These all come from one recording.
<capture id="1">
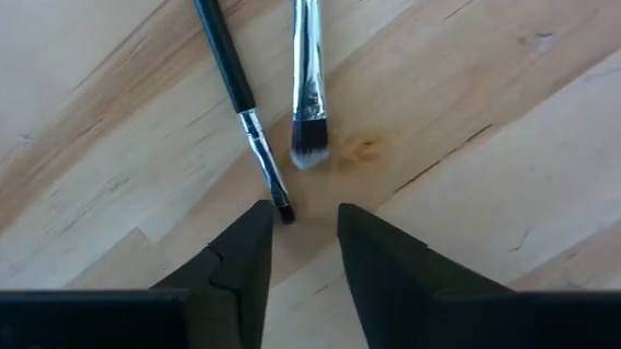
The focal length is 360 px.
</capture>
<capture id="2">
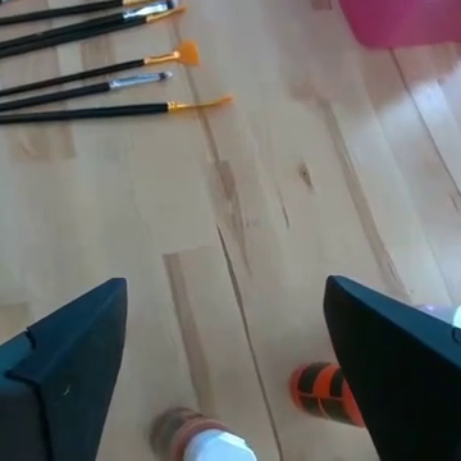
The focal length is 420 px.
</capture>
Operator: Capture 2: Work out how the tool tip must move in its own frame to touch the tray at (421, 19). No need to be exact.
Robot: 19 cm to the right, 10 cm up and 31 cm forward from the fingertips.
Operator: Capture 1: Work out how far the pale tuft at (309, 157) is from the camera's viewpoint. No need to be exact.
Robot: Maybe 10 cm.
